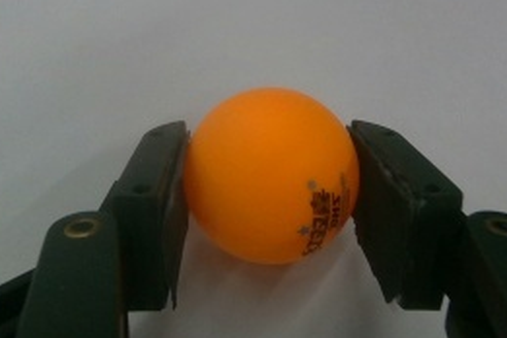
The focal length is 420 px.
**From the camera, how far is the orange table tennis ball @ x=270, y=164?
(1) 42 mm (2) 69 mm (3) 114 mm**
(2) 69 mm

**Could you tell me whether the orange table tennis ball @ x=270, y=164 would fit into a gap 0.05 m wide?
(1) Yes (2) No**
(1) Yes

